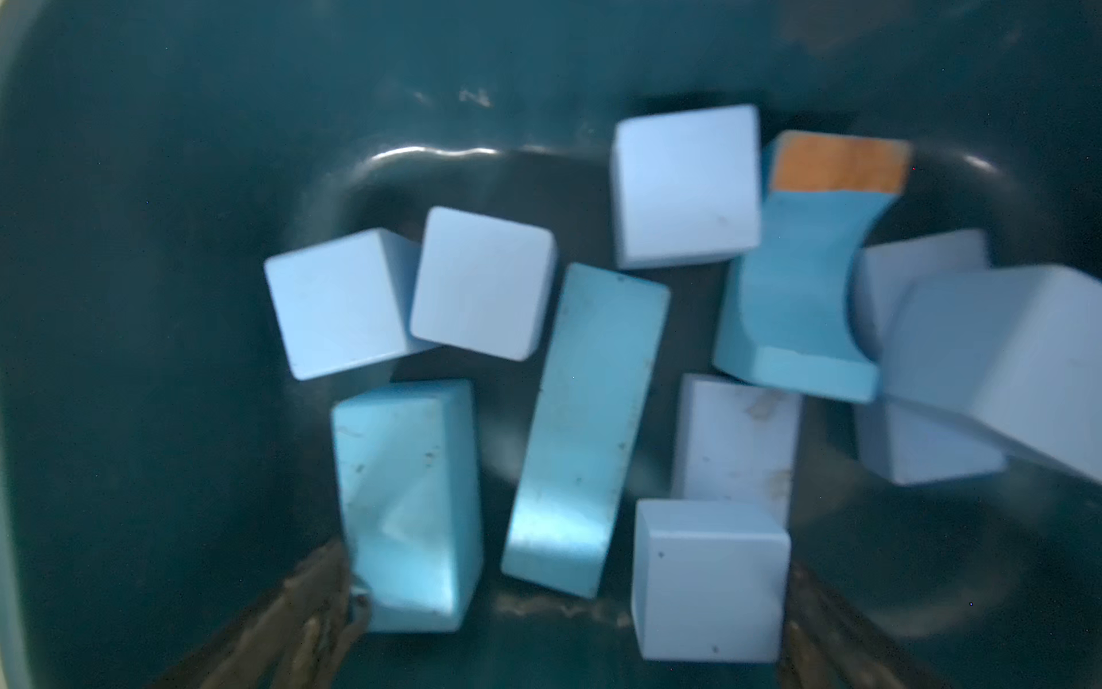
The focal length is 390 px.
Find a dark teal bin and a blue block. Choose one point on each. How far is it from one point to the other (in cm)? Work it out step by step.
Dark teal bin: at (201, 125), depth: about 8.6 cm
Blue block: at (610, 319), depth: about 10.7 cm
Difference across the image: about 10.2 cm
Depth difference = 10.7 - 8.6 = 2.1 cm
Total distance = sqrt(difference across the image^2 + depth difference^2) = sqrt(10.2^2 + 2.1^2) = 10.4 cm
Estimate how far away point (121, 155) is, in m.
0.07
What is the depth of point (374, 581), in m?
0.10
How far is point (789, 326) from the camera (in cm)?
9.8
